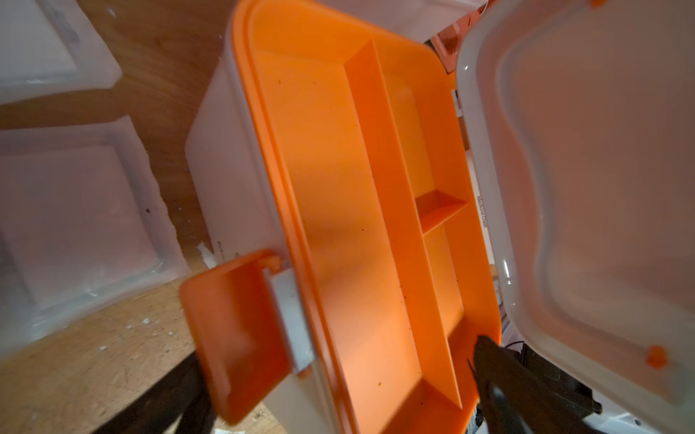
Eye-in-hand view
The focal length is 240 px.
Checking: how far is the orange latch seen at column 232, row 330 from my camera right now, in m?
0.084 metres

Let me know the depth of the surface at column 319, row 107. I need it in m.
0.125 metres

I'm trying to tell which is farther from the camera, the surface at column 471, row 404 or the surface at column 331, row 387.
the surface at column 471, row 404

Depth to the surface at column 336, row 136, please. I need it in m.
0.130 metres

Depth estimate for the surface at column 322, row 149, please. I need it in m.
0.124 metres

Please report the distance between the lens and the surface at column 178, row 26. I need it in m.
0.180 metres

